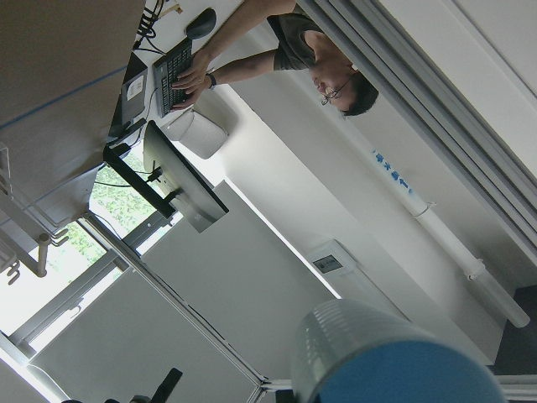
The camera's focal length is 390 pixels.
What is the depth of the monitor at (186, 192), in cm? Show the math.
Actual size ~ 31.5 cm
Endpoints: (143, 140), (212, 223)
Apparent size = sqrt((212 - 143)**2 + (223 - 140)**2) = 108 px
Depth = focal length * actual size / apparent size = 390 * 31.5 / 108 = 113.8 cm
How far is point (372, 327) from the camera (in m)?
0.166
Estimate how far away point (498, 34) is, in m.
2.019
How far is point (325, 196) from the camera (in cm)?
246.8
